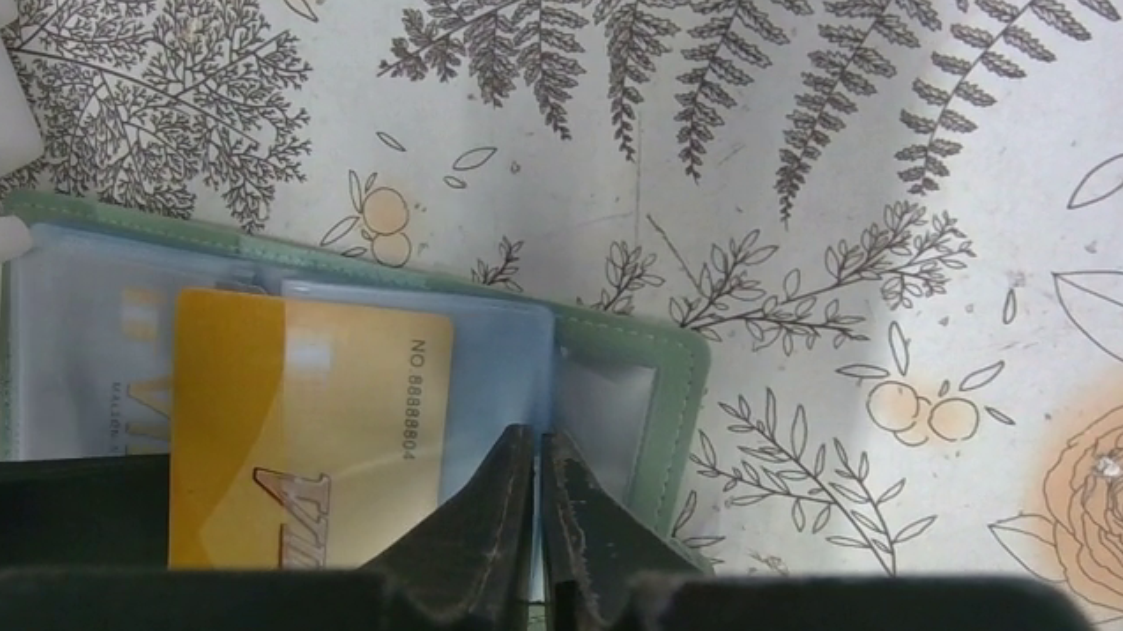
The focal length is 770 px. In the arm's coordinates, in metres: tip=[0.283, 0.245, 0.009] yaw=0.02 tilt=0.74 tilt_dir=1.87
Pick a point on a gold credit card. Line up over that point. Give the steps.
Gold credit card: pixel (312, 379)
Spot straight below the gripper: (547, 437)
Gap right in the image ≈ -0.045 m
Gap up in the image ≈ 0.013 m
Image right, in the arm's axes = (cos(yaw), sin(yaw)) = (cos(0.02), sin(0.02)) = (1.000, 0.020)
Image up, in the arm's axes = (-sin(yaw), cos(yaw)) = (-0.020, 1.000)
Move = gap right * image right + gap up * image up = -0.045 * (1.000, 0.020) + 0.013 * (-0.020, 1.000) = (-0.045, 0.012) m
Goal = tip + move = (0.283, 0.245) + (-0.045, 0.012) = (0.238, 0.257) m
Distance to move = sqrt((-0.045)^2 + 0.012^2) = 0.047 m
Already lined up (within 0.02 m)? 0.047 >= 0.02, so no
